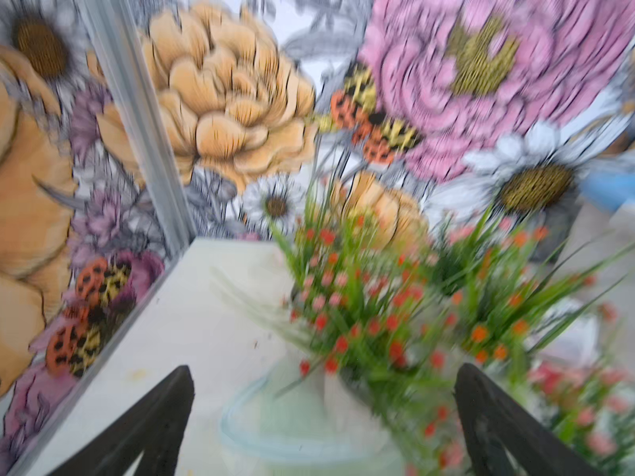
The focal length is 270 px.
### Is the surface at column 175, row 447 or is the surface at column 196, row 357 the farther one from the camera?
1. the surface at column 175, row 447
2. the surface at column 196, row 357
2. the surface at column 196, row 357

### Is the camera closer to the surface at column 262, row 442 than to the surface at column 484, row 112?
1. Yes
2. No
1. Yes

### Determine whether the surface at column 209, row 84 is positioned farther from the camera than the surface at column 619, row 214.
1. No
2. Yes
2. Yes

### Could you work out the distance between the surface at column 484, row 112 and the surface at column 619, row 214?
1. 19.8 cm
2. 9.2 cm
1. 19.8 cm

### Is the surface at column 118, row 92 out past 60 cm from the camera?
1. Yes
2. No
2. No

